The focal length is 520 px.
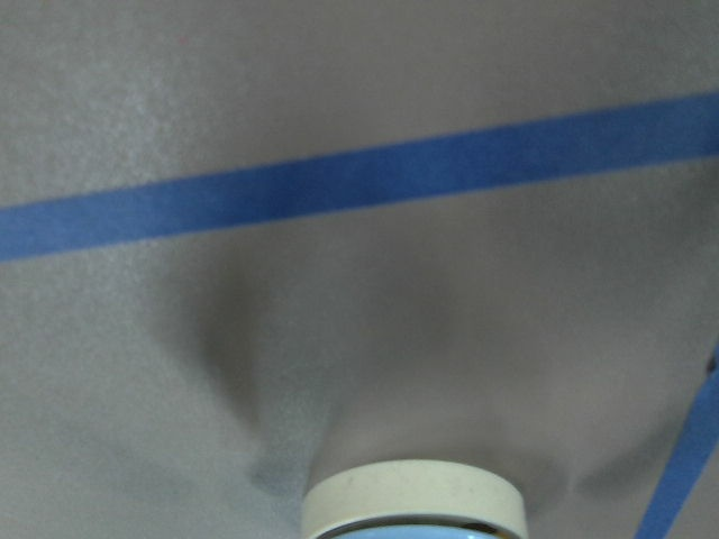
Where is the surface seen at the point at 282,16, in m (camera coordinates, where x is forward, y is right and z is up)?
(0.071, -0.011, 0.035)

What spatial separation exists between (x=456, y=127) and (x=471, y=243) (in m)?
0.024

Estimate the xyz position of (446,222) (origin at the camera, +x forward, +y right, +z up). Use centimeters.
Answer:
(9.5, 1.6, 0.9)

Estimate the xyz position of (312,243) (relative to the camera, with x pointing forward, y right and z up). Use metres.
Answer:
(0.099, -0.009, 0.005)

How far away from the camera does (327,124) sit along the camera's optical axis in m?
0.082

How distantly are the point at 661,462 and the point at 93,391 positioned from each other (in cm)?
16.3

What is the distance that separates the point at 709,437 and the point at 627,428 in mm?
25

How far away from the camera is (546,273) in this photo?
104mm

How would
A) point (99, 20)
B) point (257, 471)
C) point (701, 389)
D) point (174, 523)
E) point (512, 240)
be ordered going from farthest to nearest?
point (174, 523)
point (257, 471)
point (701, 389)
point (512, 240)
point (99, 20)

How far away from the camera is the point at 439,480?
15.3 cm

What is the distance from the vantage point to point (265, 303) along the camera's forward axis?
0.362 feet

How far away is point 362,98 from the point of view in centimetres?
7.9

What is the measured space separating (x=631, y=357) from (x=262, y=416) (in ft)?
0.308

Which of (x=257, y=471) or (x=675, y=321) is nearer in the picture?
(x=675, y=321)

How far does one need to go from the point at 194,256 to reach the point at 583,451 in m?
0.124

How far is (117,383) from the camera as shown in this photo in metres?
0.131

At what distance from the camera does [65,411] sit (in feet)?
0.460

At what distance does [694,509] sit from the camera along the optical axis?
7.08 inches

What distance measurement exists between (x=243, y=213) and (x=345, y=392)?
59 millimetres

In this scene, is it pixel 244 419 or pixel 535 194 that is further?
pixel 244 419

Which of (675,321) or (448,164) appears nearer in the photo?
(448,164)

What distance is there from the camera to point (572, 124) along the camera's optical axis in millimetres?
82

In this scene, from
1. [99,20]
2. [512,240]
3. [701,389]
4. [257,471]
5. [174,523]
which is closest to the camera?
[99,20]
